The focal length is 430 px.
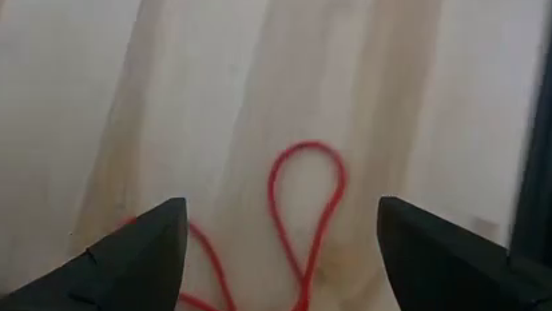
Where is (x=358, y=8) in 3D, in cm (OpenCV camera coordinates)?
(3.4, -6.0, 17.8)

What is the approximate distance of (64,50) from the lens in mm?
140

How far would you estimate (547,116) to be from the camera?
21.2 cm

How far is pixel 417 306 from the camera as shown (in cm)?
9.1

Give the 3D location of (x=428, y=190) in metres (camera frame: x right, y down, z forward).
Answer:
(0.064, 0.015, 0.189)

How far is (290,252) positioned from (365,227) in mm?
34

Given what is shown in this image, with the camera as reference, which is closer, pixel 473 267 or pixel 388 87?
pixel 473 267

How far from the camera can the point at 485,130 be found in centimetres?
20.0

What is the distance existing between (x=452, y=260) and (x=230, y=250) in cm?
9.6

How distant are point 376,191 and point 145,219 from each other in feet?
0.376

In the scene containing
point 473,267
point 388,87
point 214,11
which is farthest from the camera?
point 388,87

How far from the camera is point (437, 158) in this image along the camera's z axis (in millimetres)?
191

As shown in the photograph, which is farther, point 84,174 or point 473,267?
point 84,174

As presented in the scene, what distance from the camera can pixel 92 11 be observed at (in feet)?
0.468

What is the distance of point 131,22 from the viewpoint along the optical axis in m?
0.147

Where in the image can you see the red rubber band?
(286, 243)

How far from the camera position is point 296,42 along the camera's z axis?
6.62 inches

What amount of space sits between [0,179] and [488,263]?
0.452 ft
